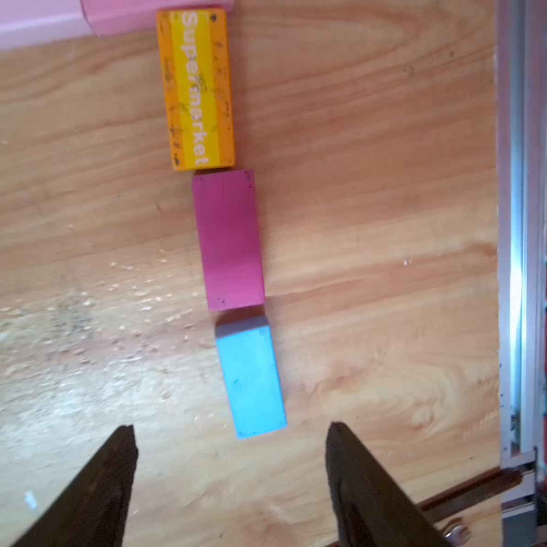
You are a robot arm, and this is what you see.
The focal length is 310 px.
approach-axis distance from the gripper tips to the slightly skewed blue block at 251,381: 5.7cm
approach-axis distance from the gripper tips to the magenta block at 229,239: 7.3cm
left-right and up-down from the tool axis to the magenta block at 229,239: left by 0.3cm and up by 3.4cm
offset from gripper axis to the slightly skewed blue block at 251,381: right by 0.8cm and down by 3.4cm
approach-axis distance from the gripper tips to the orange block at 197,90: 8.7cm
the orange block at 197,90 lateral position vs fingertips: left by 1.7cm
